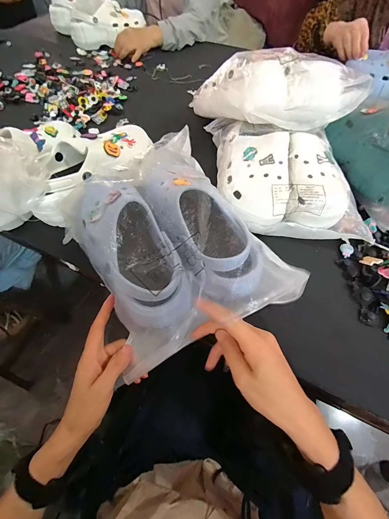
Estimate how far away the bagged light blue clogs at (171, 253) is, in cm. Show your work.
Edges: (122, 374), (308, 280)
Actual span ≈ 28.8 cm
Span in pixels = √((308 - 122)² + (374 - 280)²) = 208 px
Focal length ≈ 250 px
Distance from the camera = focal length · actual span / span in pixels = 250 · 28.8 / 208 = 34.6 cm
